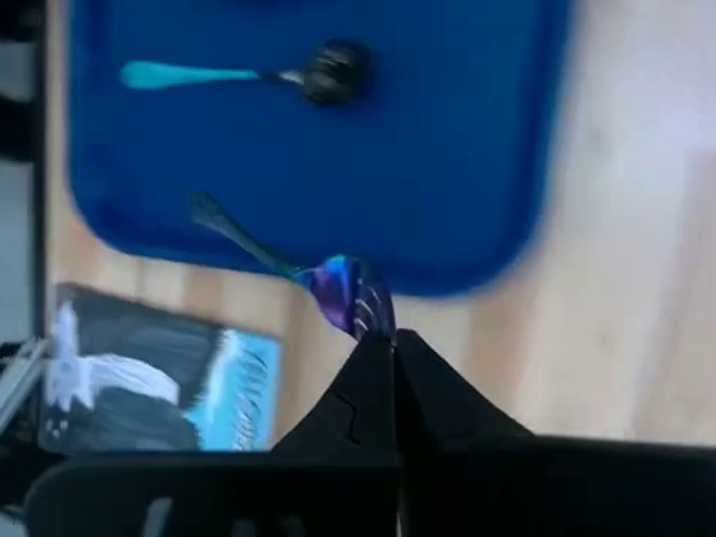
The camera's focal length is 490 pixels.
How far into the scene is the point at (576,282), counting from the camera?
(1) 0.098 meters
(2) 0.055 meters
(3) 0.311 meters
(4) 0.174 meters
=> (3)
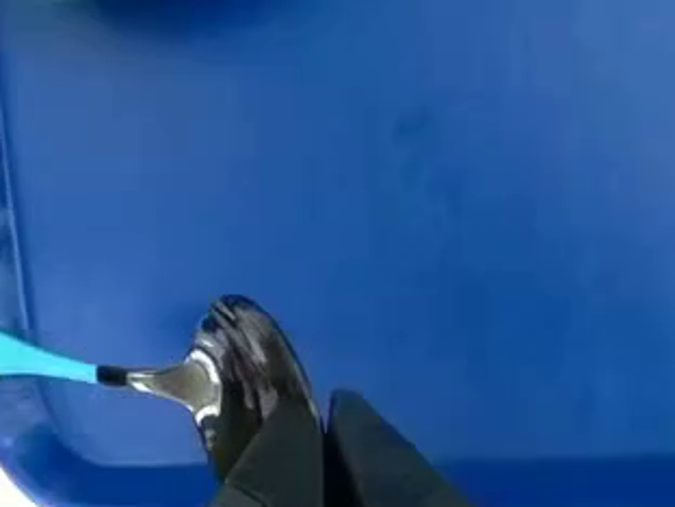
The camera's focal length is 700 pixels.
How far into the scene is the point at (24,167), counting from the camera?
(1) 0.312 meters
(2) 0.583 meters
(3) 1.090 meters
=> (1)
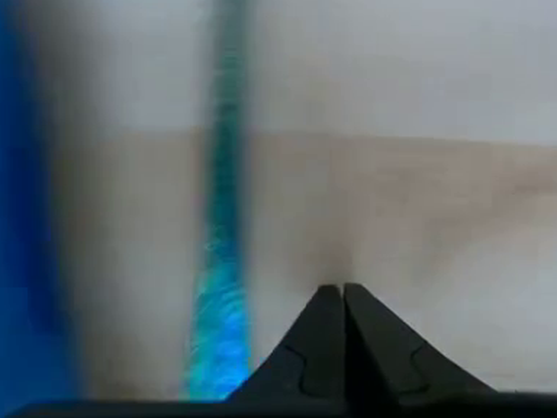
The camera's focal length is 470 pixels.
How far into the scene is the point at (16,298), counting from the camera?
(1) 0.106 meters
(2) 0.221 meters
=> (1)
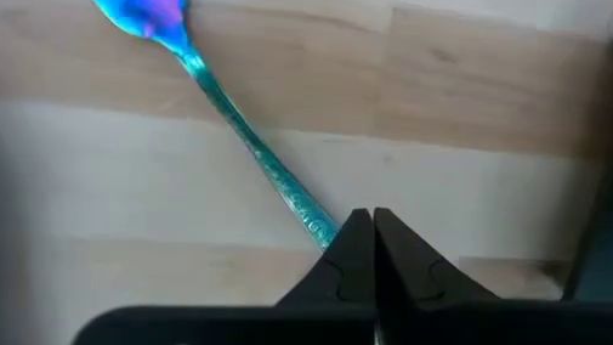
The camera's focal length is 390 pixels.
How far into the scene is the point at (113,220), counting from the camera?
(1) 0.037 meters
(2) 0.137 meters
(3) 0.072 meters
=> (2)
